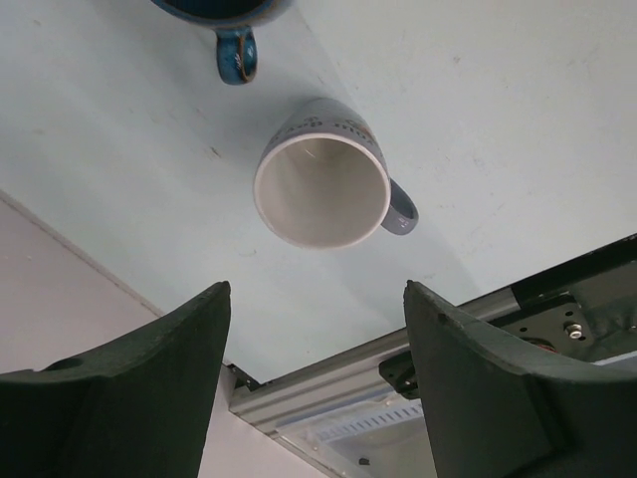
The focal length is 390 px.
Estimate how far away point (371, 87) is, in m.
0.244
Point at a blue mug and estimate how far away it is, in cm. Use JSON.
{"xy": [231, 19], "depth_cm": 17.2}
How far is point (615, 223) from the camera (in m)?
0.292
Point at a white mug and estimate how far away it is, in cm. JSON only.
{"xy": [325, 191], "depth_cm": 21.7}
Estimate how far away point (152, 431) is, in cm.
8.2
